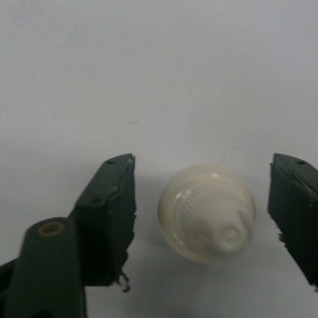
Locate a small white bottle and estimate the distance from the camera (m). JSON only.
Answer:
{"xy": [206, 214], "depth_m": 0.115}

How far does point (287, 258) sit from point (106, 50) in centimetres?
13.4

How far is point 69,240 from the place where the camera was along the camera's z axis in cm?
6.6

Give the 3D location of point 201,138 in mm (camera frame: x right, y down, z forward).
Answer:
(21, -10, 139)

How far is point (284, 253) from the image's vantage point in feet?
0.442

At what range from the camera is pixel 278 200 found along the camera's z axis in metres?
0.091

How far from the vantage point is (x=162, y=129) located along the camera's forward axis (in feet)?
0.461

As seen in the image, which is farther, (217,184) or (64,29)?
(64,29)

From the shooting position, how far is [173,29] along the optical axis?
14.3cm

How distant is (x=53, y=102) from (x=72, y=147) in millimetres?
24

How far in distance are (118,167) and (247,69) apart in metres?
0.087

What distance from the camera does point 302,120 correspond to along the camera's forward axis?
5.41 inches

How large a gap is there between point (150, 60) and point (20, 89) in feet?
0.213

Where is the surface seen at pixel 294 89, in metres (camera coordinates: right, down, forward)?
(0.068, -0.035, 0.138)

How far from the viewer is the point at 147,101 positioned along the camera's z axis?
0.141 metres

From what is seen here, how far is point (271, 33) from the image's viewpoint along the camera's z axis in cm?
14.1
